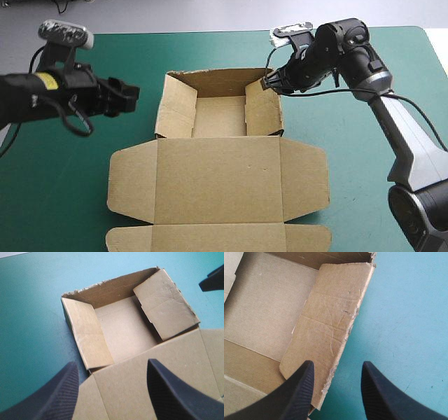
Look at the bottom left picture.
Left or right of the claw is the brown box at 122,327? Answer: right
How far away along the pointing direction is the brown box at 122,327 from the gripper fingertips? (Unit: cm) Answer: 35.5
